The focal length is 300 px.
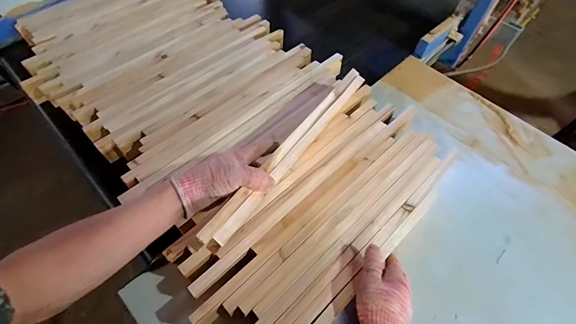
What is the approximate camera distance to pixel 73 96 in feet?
2.247

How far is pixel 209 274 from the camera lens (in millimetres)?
482

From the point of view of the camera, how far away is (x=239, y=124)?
0.657 m

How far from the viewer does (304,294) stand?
470mm

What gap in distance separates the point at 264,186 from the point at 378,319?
0.242 metres

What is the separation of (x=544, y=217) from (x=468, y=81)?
5.000ft

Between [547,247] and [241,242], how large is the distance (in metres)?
0.602

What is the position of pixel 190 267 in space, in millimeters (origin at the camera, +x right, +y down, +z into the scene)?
(-156, 170, 489)

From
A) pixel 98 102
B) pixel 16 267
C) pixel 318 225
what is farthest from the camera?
pixel 98 102

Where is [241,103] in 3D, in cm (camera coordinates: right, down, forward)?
(-10.7, -13.3, 69.3)

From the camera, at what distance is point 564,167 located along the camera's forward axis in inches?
26.71

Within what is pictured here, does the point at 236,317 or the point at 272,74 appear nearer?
the point at 236,317

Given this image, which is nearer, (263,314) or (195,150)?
(263,314)

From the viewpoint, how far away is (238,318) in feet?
1.626

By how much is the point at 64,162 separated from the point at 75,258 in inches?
73.92

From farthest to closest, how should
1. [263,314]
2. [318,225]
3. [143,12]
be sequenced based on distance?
1. [143,12]
2. [318,225]
3. [263,314]

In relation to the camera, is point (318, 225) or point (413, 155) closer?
point (318, 225)

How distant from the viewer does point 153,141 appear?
0.625 m

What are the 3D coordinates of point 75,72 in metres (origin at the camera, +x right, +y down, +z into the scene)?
(-0.501, -0.211, 0.716)

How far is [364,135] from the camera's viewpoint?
25.30 inches

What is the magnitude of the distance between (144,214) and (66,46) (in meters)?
0.632

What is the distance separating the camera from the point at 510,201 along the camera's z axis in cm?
64.3

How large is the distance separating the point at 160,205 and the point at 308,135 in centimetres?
26.6
